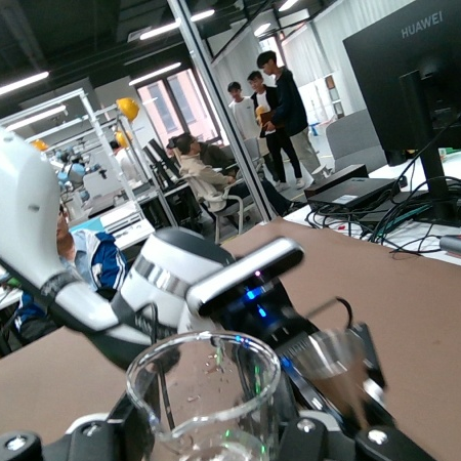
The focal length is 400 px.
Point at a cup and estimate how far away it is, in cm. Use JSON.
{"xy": [200, 388], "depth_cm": 15.7}
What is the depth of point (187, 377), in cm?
15.5
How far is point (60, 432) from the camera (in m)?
0.713
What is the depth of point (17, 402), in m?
0.905
